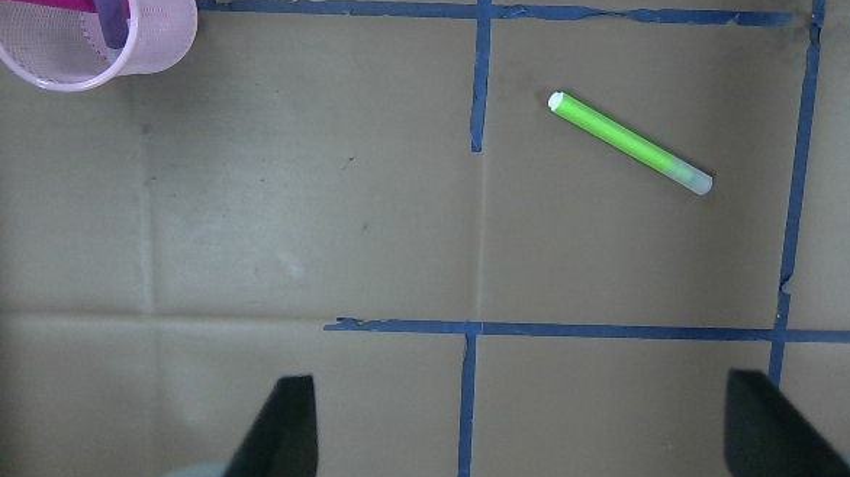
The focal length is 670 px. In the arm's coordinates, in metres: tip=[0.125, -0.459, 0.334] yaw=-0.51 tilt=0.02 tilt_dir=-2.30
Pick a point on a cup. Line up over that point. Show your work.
Cup: pixel (160, 36)
Where the gripper would land: (486, 174)
Offset right in the picture: about -0.204 m
Offset up in the picture: about 0.100 m
Picture right, in the arm's axes = (cos(yaw), sin(yaw)) = (cos(-0.51), sin(-0.51)) = (0.873, -0.488)
Picture up, in the arm's axes = (-sin(yaw), cos(yaw)) = (0.488, 0.873)
Move = offset right * picture right + offset up * picture up = -0.204 * (0.873, -0.488) + 0.100 * (0.488, 0.873) = (-0.129, 0.187) m
New position = tip + move = (0.125, -0.459) + (-0.129, 0.187) = (-0.004, -0.272) m
Distance to move = sqrt((-0.129)^2 + 0.187^2) = 0.227 m
Already lined up (within 0.02 m)? 0.227 >= 0.02, so no
